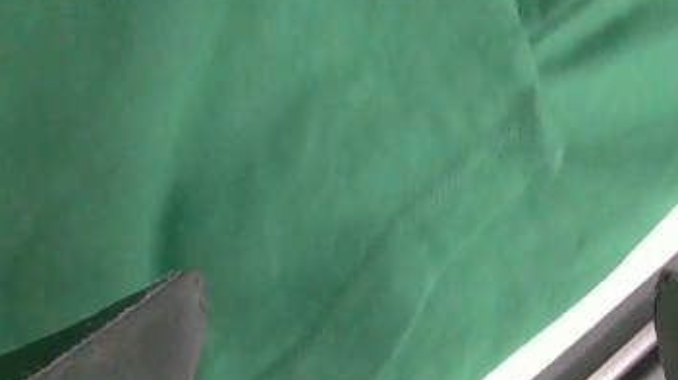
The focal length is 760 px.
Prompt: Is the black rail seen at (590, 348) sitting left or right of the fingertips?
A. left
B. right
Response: B

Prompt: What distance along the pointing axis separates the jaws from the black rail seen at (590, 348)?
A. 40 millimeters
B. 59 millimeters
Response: B

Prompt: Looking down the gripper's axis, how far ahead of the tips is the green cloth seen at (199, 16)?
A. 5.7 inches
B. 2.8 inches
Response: B

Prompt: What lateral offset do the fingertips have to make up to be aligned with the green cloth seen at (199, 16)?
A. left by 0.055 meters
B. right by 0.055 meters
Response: A

